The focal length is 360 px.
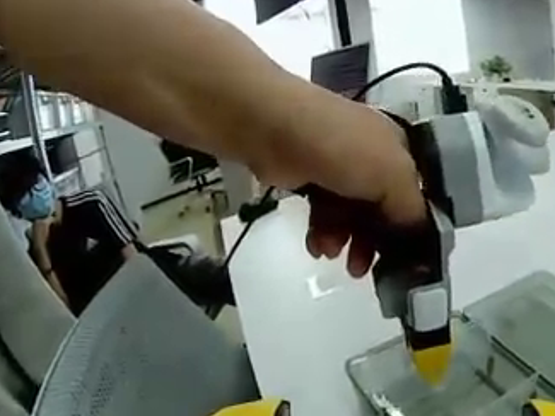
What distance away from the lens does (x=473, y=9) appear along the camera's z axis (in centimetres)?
418.8

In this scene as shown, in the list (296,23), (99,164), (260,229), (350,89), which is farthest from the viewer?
(296,23)

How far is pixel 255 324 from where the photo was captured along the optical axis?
437mm

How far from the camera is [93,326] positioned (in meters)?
0.262

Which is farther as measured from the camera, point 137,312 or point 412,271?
point 137,312

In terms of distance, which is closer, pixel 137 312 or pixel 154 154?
pixel 137 312

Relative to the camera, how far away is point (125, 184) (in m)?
4.175

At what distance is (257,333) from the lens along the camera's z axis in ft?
1.378

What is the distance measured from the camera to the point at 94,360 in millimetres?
238

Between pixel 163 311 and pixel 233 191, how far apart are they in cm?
241.0

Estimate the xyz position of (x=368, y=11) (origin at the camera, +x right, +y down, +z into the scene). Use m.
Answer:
(0.991, -2.635, 4.163)

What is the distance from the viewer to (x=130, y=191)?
4202 millimetres

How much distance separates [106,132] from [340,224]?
14.572 feet

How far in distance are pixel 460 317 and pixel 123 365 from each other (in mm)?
298

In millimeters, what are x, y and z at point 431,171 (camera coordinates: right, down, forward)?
(82, -21, 182)

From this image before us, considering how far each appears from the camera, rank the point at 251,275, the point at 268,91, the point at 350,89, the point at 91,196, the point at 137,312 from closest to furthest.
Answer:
the point at 268,91 < the point at 137,312 < the point at 251,275 < the point at 350,89 < the point at 91,196

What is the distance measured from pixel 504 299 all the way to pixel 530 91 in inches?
150.28

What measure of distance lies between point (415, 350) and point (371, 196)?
0.105 metres

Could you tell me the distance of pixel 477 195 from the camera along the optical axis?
167 millimetres

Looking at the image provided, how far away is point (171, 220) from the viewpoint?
3.792 metres

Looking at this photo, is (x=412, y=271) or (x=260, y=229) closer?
(x=412, y=271)

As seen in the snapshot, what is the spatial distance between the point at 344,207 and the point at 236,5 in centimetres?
428.9

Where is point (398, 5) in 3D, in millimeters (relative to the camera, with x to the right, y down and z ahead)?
(1426, -2832, 4201)
